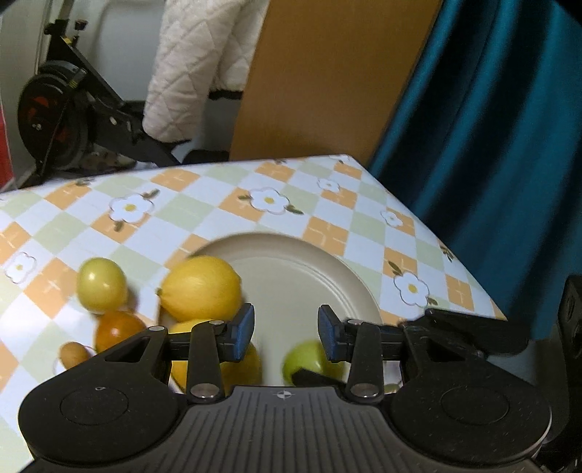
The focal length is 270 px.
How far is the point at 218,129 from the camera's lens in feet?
3.592

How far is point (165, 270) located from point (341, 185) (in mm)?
315

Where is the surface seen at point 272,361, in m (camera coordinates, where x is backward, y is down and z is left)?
(-0.205, 0.092, 0.010)

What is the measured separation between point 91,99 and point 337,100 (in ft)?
2.976

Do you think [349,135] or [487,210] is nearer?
[487,210]

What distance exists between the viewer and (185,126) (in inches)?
24.73

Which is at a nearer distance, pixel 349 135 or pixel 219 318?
pixel 219 318

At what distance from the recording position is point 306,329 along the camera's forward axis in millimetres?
233

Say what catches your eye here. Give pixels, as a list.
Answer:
- green fruit (304,358)

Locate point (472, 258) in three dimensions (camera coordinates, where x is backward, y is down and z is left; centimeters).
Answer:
(-47.1, 2.5, -39.4)

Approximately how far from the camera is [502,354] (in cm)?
11.9

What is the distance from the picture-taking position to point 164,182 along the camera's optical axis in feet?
1.091

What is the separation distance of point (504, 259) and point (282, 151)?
523mm

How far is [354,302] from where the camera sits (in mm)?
254

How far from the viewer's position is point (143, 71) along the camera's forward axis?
0.878m

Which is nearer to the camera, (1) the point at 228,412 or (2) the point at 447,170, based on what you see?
(1) the point at 228,412

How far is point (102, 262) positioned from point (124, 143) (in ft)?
2.816

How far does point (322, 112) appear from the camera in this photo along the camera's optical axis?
504 mm
